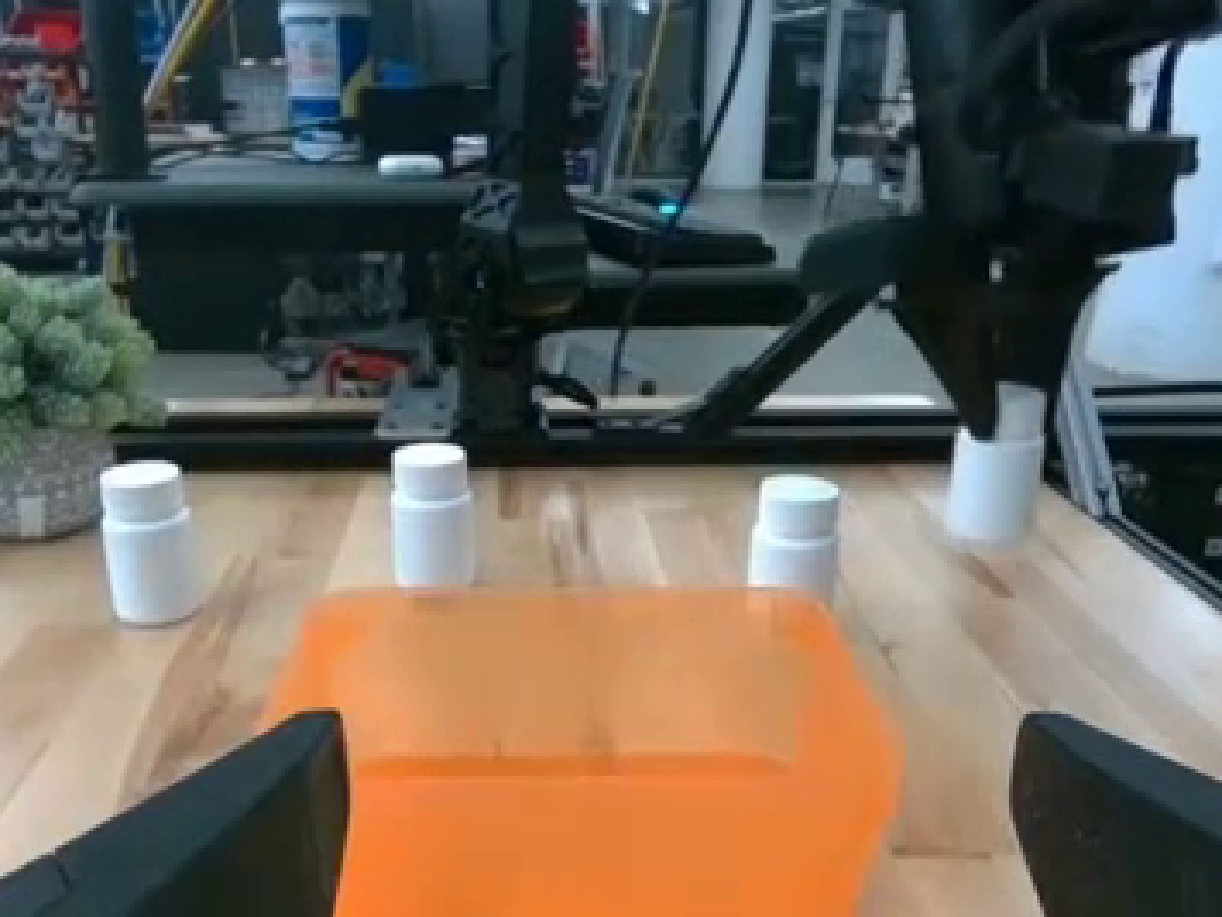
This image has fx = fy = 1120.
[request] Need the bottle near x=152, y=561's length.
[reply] Approx. 82 millimeters.
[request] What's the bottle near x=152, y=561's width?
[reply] Approx. 42 millimeters.
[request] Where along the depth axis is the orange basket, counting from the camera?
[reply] Approx. 327 millimeters.
